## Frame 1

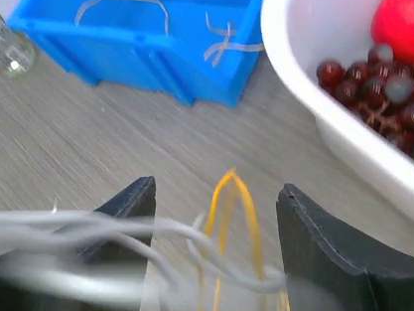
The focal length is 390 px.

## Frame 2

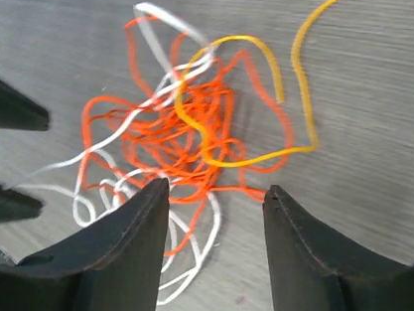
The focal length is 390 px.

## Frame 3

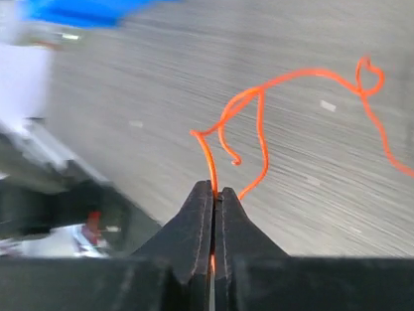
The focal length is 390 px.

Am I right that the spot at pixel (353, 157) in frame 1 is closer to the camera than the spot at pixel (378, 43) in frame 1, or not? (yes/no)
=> yes
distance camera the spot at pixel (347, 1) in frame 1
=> around 302mm
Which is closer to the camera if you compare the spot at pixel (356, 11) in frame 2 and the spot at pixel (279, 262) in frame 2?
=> the spot at pixel (279, 262) in frame 2
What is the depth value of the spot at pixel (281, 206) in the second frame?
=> around 114mm
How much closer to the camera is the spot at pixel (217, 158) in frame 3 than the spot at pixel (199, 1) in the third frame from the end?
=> 77mm
